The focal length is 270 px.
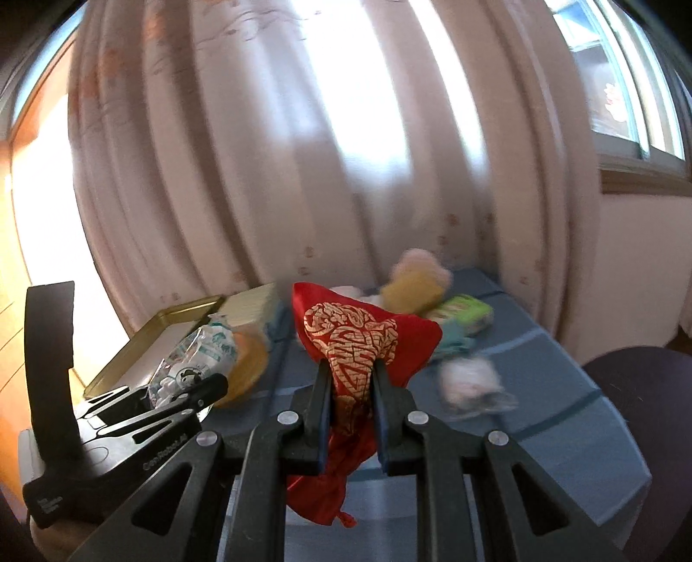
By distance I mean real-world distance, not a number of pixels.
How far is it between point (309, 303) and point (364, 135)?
0.32 meters

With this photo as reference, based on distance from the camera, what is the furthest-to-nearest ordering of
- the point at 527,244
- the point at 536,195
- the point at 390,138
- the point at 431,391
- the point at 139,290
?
the point at 139,290
the point at 390,138
the point at 527,244
the point at 536,195
the point at 431,391

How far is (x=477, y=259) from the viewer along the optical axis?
42.9cm

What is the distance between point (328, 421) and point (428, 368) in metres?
0.17

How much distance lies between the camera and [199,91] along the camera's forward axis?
11.30 inches

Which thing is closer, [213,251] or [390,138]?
[390,138]

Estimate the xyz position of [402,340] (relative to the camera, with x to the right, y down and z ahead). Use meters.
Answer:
(0.026, 0.021, 0.123)

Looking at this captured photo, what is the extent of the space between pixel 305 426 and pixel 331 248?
363 mm

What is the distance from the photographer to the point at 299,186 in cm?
36.5

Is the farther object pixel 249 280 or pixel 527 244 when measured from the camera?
pixel 249 280

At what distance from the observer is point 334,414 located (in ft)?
0.32

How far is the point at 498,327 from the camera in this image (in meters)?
0.25

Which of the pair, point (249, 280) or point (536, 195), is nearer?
point (536, 195)

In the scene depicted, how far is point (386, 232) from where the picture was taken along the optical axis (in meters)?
0.41

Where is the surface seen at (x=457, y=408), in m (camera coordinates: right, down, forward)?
(0.086, 0.089, 0.185)

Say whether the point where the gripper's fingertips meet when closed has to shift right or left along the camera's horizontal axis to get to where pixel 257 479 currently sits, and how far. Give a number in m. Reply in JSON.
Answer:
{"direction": "left", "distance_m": 0.023}

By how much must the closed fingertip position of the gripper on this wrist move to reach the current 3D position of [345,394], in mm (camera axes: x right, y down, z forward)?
(-2, 1, -32)

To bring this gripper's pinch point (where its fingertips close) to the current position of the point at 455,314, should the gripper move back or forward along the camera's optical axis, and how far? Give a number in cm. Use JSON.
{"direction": "forward", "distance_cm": 13.0}

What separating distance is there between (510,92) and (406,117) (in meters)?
0.16

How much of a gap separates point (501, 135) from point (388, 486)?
0.38 m

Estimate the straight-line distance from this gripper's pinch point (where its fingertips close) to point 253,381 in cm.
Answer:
15.9

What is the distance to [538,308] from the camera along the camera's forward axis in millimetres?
314

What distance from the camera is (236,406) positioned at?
0.25 meters

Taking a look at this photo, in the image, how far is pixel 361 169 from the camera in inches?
14.34

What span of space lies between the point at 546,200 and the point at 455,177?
0.15m

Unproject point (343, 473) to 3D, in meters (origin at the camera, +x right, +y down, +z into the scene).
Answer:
(-0.002, 0.076, 0.096)

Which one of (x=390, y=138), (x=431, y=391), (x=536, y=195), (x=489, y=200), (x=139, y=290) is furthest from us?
(x=139, y=290)
